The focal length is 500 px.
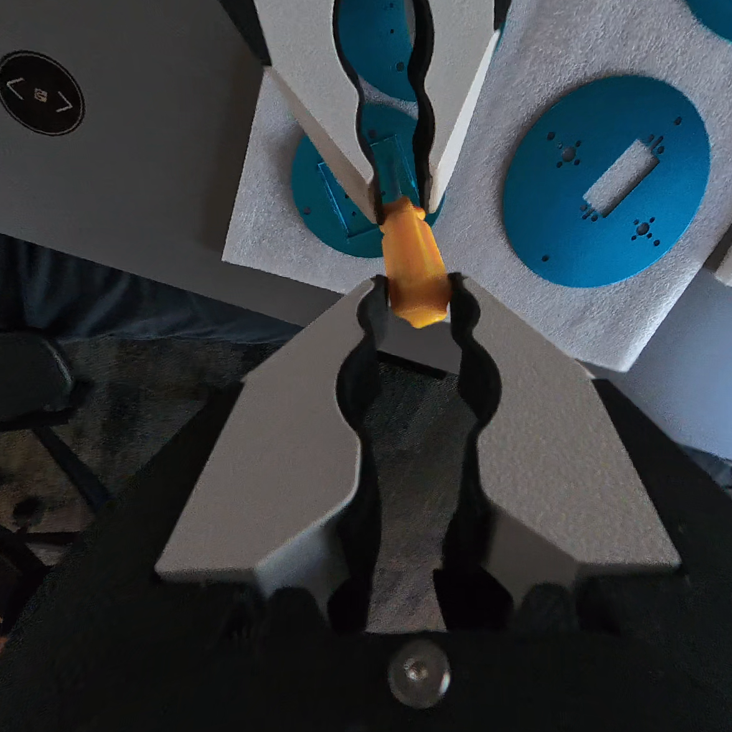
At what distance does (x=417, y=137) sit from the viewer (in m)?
0.164

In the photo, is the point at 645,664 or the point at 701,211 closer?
the point at 645,664

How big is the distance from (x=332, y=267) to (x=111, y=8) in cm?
15.0

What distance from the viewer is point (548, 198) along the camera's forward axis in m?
0.264

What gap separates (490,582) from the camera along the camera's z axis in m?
0.394

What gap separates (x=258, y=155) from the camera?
0.251m

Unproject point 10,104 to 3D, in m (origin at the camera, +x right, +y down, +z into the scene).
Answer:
(-0.159, -0.121, 0.241)

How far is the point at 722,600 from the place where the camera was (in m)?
0.058

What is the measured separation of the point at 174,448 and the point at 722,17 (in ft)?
0.987

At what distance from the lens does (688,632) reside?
56 mm

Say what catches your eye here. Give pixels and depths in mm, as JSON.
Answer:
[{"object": "screwdriver", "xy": [411, 263], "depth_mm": 144}]

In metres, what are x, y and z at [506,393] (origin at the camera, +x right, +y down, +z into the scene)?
(0.026, 0.004, 0.090)

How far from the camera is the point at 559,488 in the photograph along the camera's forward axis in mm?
72

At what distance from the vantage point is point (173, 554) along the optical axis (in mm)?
71

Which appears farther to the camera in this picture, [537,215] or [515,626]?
[537,215]

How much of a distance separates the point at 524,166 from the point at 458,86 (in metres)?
0.128
